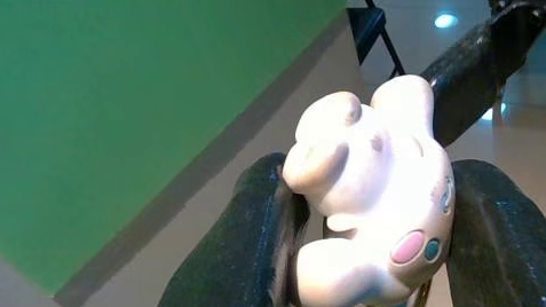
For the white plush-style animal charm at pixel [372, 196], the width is 2.7 cm.
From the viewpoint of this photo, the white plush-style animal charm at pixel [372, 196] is 8.4 cm away.
